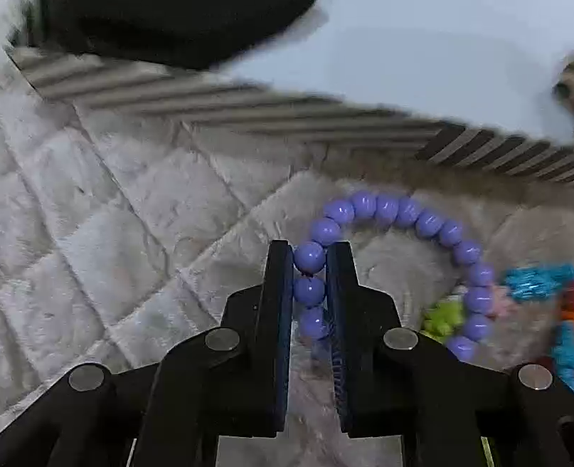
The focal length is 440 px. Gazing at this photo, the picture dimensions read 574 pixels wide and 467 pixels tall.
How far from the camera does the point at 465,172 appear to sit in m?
0.158

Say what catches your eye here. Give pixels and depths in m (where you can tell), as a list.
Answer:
- striped tray [241, 107]: 0.131 m
- purple bead bracelet [412, 218]

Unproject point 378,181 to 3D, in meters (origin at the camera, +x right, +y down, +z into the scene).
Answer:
(0.033, -0.018, 0.154)

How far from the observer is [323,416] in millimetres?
133

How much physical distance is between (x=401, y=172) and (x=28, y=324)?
0.470 ft

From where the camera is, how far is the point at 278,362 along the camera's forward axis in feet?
0.267

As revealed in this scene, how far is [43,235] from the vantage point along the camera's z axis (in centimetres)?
13.8

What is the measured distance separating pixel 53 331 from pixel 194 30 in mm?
110

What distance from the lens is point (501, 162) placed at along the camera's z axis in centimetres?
14.4

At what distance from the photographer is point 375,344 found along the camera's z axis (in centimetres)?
8.3

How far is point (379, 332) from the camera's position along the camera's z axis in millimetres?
87

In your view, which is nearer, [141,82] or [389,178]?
[141,82]

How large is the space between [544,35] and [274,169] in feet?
0.507

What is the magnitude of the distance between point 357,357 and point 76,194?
0.368 ft

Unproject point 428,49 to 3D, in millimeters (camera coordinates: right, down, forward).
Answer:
(60, -76, 166)

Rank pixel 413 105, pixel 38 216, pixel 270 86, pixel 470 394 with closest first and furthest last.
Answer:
pixel 470 394 < pixel 270 86 < pixel 38 216 < pixel 413 105

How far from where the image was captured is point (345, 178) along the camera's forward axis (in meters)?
0.153

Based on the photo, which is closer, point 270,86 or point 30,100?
point 270,86
